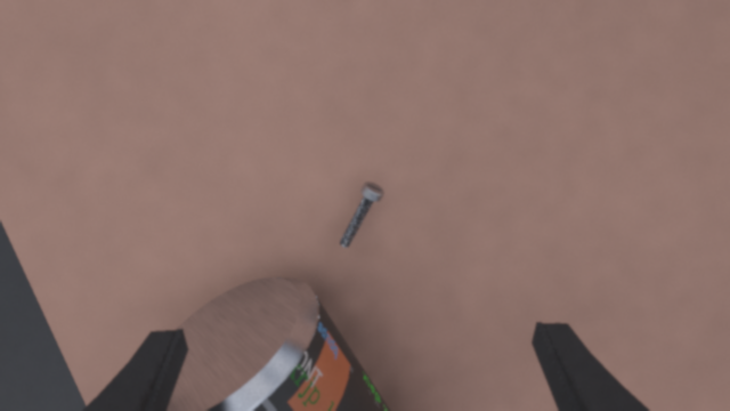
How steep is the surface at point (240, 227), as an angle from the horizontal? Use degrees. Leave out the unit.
0
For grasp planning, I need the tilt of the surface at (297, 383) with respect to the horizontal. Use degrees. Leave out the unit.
56
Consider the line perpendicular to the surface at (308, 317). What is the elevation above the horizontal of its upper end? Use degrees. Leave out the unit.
2
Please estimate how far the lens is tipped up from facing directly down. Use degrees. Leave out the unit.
29
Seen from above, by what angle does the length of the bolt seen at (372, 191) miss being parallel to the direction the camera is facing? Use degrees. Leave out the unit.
21
